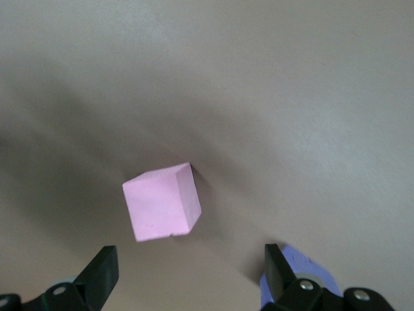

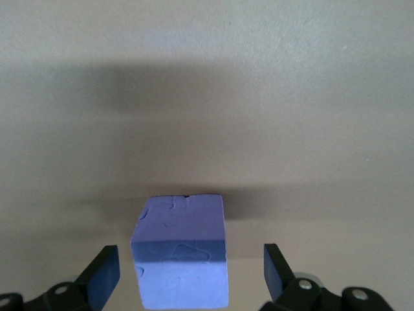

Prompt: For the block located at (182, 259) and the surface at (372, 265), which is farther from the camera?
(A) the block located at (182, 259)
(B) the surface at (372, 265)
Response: B

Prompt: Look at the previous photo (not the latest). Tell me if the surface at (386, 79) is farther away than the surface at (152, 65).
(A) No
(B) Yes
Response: A

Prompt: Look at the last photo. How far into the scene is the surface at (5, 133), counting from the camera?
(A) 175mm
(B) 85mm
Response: A

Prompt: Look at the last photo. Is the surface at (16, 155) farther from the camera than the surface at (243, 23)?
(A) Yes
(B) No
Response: A

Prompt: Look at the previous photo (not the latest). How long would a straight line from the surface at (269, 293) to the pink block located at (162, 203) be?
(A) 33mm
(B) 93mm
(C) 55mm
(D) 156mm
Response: D

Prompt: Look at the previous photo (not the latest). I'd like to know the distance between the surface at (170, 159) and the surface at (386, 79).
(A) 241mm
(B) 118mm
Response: A

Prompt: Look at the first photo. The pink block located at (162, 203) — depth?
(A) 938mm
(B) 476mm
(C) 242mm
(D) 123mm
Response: C

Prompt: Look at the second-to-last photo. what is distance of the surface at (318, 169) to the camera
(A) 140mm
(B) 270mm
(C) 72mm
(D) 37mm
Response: B

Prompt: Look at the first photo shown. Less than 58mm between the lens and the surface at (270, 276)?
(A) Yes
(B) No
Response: B

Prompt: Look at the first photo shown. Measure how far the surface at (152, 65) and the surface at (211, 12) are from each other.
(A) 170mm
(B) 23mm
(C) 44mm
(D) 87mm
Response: D

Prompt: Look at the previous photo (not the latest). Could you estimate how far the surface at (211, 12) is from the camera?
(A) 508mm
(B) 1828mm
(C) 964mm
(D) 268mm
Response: D

